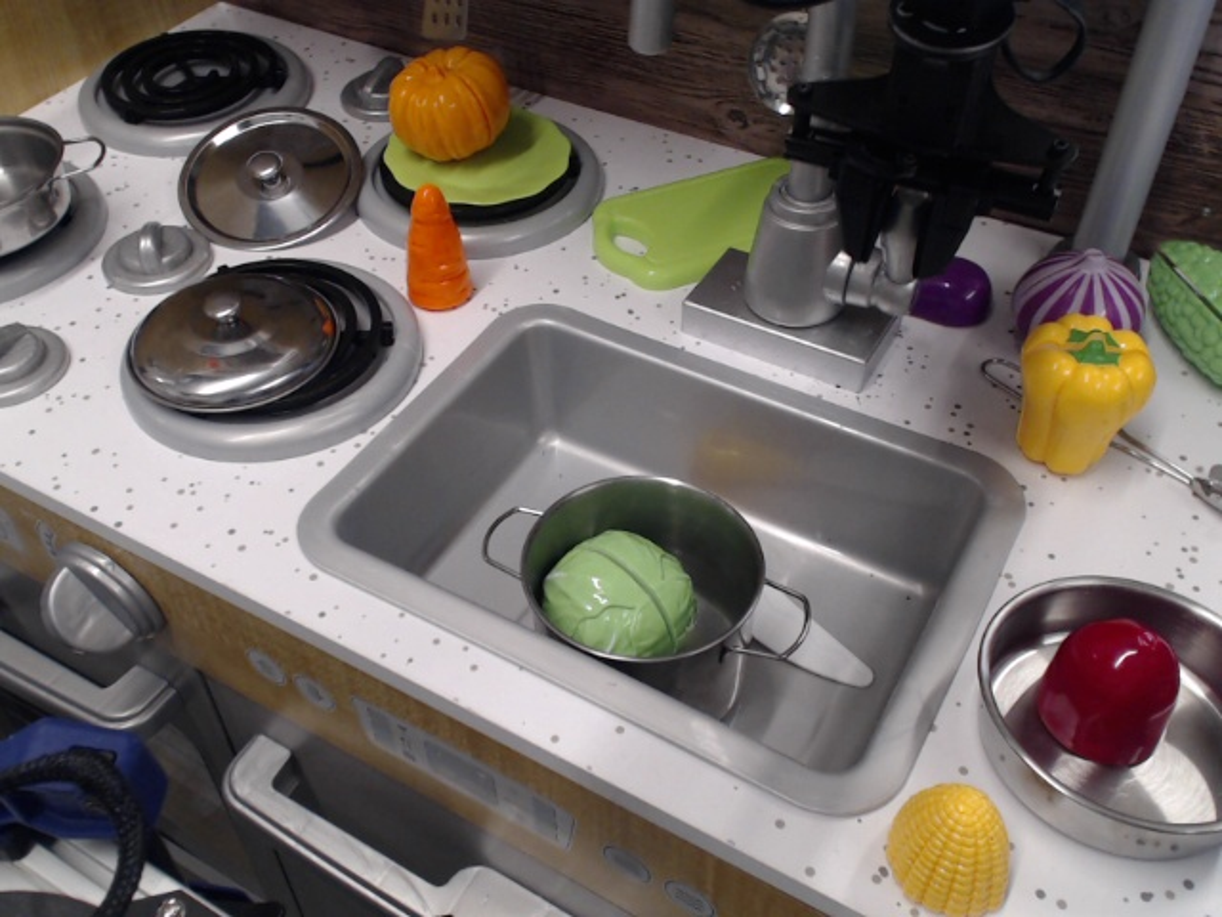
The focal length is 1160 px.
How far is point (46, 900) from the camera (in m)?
0.259
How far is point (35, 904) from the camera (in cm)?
25.9
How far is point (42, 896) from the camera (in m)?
0.260
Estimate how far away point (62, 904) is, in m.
0.259
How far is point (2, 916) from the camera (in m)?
0.257
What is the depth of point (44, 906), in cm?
25.8
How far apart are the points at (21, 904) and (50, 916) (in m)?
0.008
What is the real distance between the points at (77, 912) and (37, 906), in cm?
0.9
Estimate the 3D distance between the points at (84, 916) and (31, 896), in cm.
1.4
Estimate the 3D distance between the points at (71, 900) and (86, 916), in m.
0.006
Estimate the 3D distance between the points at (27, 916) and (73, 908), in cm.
1.0
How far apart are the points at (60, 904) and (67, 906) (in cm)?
0.2
